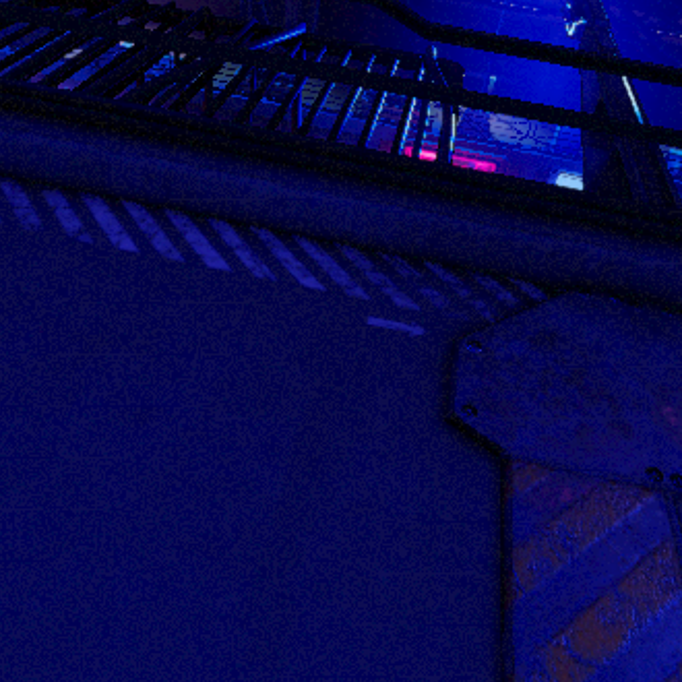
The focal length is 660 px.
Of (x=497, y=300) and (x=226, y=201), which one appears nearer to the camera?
(x=497, y=300)

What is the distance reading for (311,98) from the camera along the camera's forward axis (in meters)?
21.4

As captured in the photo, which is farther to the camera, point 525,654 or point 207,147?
point 207,147

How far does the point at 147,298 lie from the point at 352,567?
0.98m

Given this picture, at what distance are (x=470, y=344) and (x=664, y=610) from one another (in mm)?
803

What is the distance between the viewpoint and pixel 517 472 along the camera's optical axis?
1582mm

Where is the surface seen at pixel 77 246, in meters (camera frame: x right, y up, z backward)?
(-0.81, 0.30, -2.07)

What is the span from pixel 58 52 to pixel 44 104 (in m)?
1.57

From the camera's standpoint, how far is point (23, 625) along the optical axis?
4.16 ft

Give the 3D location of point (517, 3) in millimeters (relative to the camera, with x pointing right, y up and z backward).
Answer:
(6482, 12385, -23014)

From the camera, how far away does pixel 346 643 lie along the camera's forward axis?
130 centimetres

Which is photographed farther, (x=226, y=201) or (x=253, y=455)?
(x=226, y=201)

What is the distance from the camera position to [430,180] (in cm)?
222

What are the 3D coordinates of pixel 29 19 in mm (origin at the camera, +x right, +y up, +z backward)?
(-1020, 1066, -2149)

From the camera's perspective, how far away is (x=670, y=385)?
185cm

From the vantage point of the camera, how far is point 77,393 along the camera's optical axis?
1.66 meters

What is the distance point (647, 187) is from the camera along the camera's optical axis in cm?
256

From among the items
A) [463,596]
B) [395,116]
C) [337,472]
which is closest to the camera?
[463,596]

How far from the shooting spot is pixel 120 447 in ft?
5.12

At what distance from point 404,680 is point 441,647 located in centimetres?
10

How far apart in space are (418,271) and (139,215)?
37.5 inches

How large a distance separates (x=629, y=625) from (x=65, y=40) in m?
3.86

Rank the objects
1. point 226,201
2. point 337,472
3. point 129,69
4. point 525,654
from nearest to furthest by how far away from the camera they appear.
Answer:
point 525,654, point 337,472, point 226,201, point 129,69
